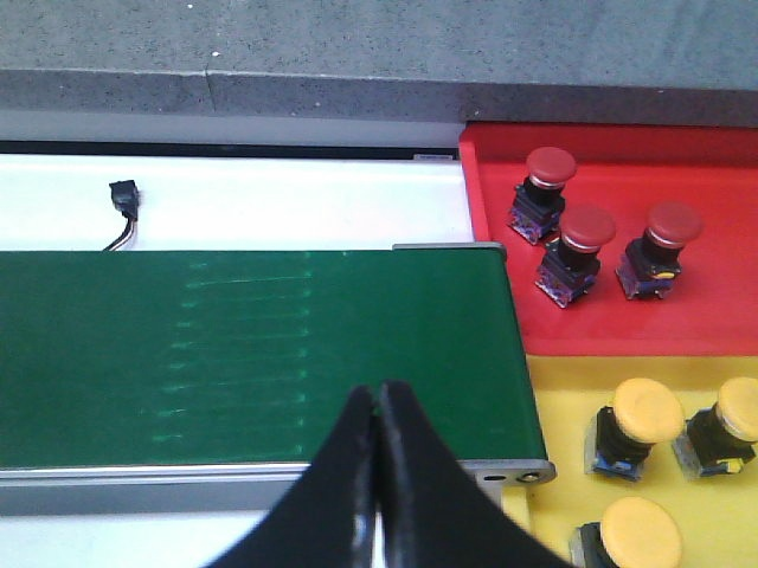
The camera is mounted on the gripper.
In the real world, how wide is the red button at (588, 227)?
Options: 1.9 centimetres | 1.0 centimetres | 0.6 centimetres | 3.6 centimetres

3.6 centimetres

Measure the width of the red-capped button at (551, 165) from the image.
Options: 9.3 centimetres | 3.6 centimetres | 5.7 centimetres | 2.2 centimetres

3.6 centimetres

Which object lies further away from the lens, the red button at (588, 227) or the red tray?
Options: the red tray | the red button

the red tray

how far away is the red-capped button at (551, 165) from the camera in this shot
Options: 44.4 centimetres | 23.6 centimetres

44.4 centimetres

